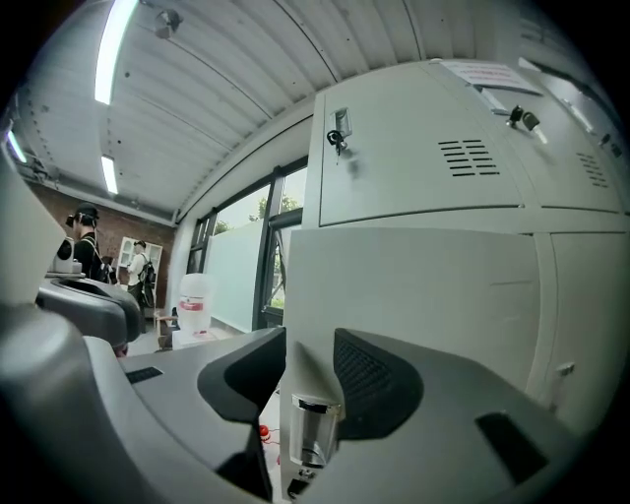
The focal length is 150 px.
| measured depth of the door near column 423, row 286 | 0.09 metres |
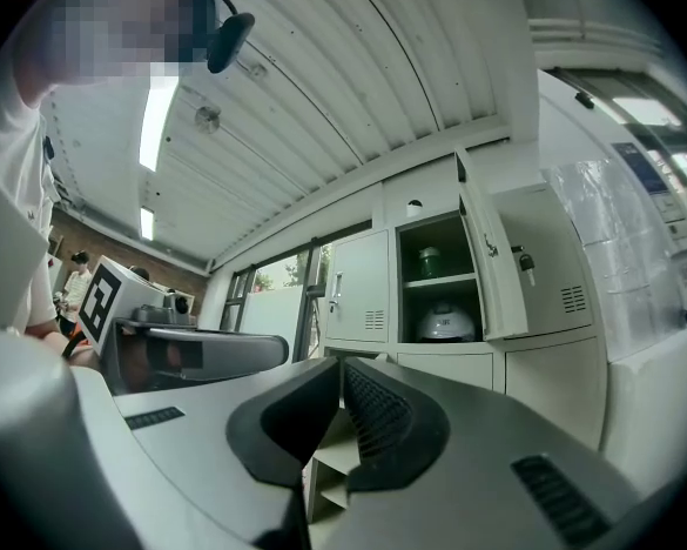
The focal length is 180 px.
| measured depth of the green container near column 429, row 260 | 0.62 metres |
